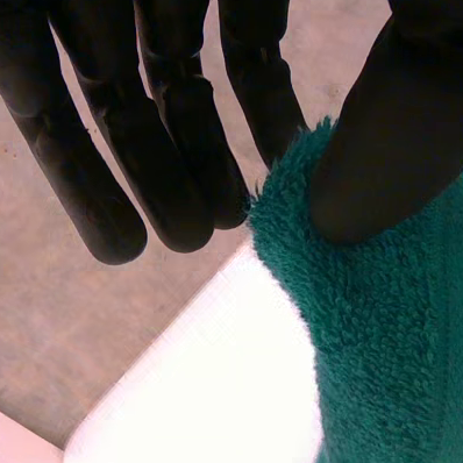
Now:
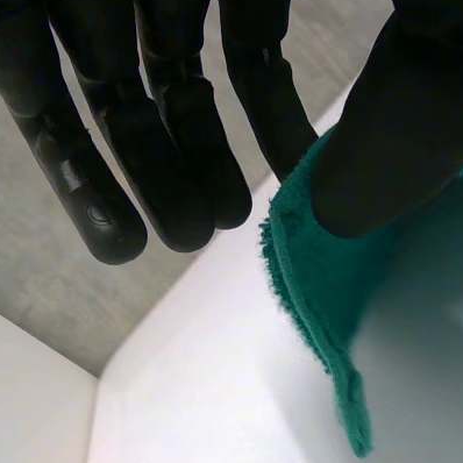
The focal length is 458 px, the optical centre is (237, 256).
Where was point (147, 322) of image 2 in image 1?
[107, 400]
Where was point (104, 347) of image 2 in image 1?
[67, 421]
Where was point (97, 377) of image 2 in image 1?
[61, 449]
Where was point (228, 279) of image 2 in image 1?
[177, 372]
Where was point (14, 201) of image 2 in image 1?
out of view
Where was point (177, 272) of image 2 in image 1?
[134, 356]
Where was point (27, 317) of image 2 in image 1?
[0, 397]
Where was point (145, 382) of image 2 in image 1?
[108, 458]
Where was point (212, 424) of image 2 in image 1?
out of view
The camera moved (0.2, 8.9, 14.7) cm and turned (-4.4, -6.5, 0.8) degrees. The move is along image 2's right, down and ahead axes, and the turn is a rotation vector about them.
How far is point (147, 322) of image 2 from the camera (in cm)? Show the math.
Match in image 1: (107, 400)
Lens distortion: small
Without the rotation = (107, 400) rotated by (4.4, 6.5, -0.8) degrees = (165, 361)
Disparity in y = 361 − 322 = 39 px
Pixels from centre = 361 − 256 = 105 px
Depth = (focal length × move down − pixels from centre × move ahead) / disparity = (458 × 8.9 − 105 × 14.7) / 39 = (4076.2 − 1543.5) / 39 = 2532.7 / 39 = 64.9 cm
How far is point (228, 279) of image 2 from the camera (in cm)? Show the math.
Match in image 1: (177, 372)
Lens distortion: small
Without the rotation = (177, 372) rotated by (4.4, 6.5, -0.8) degrees = (231, 335)
Disparity in y = 335 − 279 = 56 px
Pixels from centre = 335 − 256 = 79 px
Depth = (focal length × move down − pixels from centre × move ahead) / disparity = (458 × 8.9 − 79 × 14.7) / 56 = (4076.2 − 1161.3) / 56 = 2914.9 / 56 = 52.1 cm
